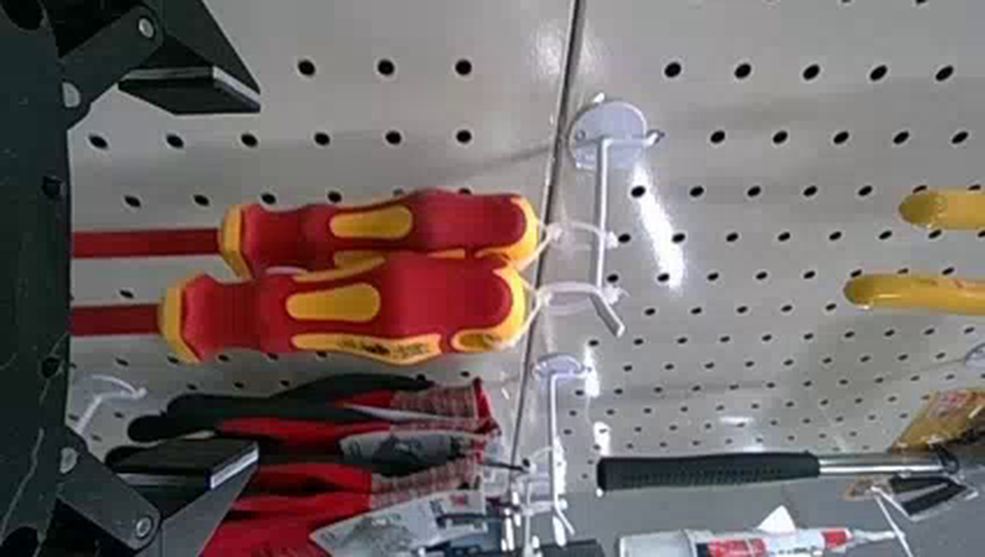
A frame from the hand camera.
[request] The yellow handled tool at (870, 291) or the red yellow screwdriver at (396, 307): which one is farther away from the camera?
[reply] I think the yellow handled tool.
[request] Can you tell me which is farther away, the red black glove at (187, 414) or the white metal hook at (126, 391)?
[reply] The white metal hook is the more distant one.
